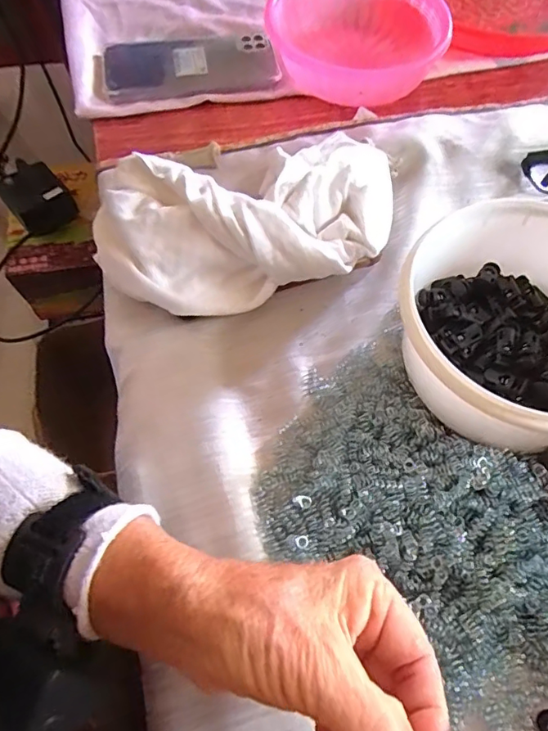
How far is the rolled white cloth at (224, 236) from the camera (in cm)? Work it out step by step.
Endpoints: (94, 242), (393, 216)
Real span ≈ 22.1 cm
Span in pixels = √((393 − 94)² + (242 − 216)²) = 300 px
Focal length ≈ 500 px
Depth = focal length × real span / span in pixels = 500 × 22.1 / 300 = 36.8 cm
